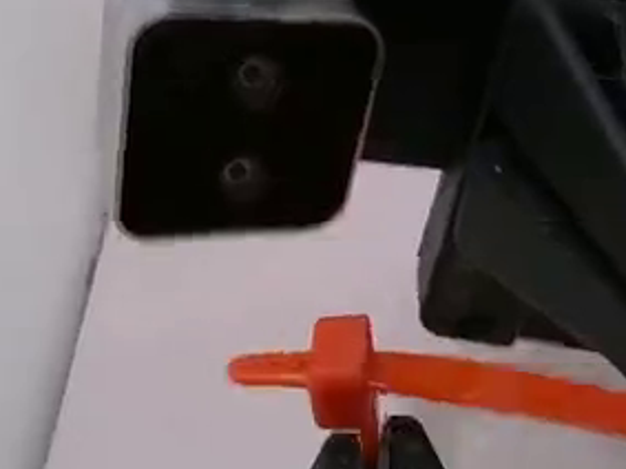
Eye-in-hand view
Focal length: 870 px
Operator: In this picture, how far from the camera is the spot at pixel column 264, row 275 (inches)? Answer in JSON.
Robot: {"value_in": 26.2}
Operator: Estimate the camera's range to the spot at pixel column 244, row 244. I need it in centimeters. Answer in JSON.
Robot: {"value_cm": 71.1}
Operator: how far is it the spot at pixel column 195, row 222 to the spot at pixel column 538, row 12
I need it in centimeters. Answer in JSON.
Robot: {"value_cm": 6.6}
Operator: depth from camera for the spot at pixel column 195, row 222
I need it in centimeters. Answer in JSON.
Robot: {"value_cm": 14.9}
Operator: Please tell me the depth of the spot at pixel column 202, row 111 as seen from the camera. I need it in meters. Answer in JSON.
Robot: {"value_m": 0.137}
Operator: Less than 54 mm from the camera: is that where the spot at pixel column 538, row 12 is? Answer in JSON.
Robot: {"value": false}
